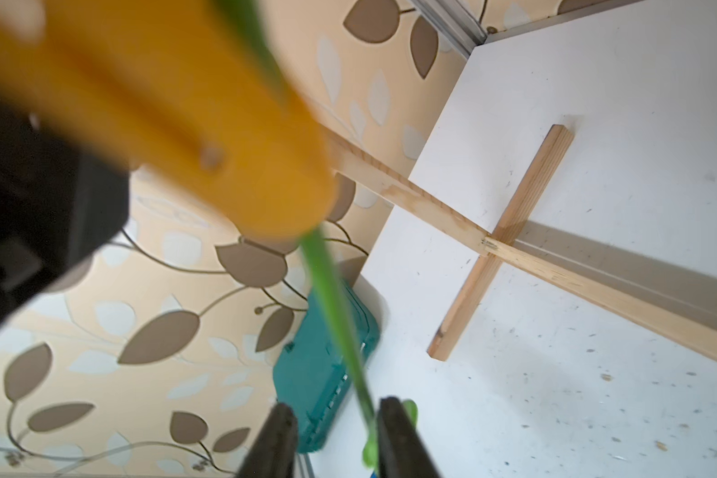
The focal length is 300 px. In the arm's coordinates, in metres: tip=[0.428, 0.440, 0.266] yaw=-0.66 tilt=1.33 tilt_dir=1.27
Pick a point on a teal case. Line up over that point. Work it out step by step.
Teal case: at (310, 378)
Spot straight below the gripper: (641, 470)
Error right in the picture ≈ -0.367 m
Error up in the picture ≈ 0.139 m
Picture right, in the arm's axes = (cos(yaw), sin(yaw)) = (cos(-0.66), sin(-0.66)) = (0.790, -0.613)
Picture up, in the arm's axes = (-sin(yaw), cos(yaw)) = (0.613, 0.790)
Move = error right × picture right + error up × picture up = -0.367 × (0.790, -0.613) + 0.139 × (0.613, 0.790) = (-0.205, 0.335) m
Goal = tip + move = (0.428, 0.440) + (-0.205, 0.335) = (0.223, 0.775) m
Distance to move = √((-0.205)² + 0.335²) = 0.393 m
Lined up before moving (within 0.02 m)? 0.393 ≥ 0.02, so no
